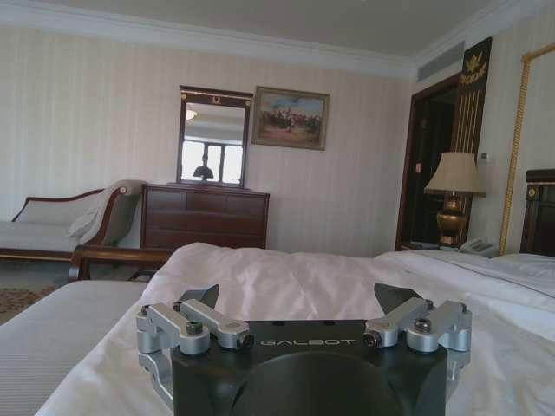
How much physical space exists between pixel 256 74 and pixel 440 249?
2.488 meters

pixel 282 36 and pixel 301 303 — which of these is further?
pixel 282 36

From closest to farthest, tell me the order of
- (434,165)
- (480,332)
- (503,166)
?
(480,332), (503,166), (434,165)

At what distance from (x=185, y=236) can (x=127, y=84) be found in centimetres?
166.9

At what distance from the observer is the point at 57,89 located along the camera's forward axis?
3335 millimetres

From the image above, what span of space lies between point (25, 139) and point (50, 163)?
1.030ft

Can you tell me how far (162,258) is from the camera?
171.2cm

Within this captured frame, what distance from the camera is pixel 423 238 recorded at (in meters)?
3.801

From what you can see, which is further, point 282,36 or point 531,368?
point 282,36

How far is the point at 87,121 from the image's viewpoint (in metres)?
3.400

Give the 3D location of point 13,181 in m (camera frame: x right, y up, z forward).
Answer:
(-2.624, 0.309, 3.349)

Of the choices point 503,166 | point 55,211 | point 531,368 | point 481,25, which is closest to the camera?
point 531,368

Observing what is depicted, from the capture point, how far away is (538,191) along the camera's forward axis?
2.097 m

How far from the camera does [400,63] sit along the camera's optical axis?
12.502 feet

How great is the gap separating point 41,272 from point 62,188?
35.22 inches

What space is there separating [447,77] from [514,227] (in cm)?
165.0

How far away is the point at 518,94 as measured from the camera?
2.388 m

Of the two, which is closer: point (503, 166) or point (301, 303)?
point (301, 303)

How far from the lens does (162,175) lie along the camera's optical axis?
355.1 cm

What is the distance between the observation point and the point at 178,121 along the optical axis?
3.526m

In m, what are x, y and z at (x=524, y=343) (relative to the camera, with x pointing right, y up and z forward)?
(0.604, -0.323, 0.837)

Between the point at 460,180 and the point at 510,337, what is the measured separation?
188.2 centimetres

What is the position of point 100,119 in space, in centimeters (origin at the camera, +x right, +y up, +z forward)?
(-179.8, 94.2, 341.5)
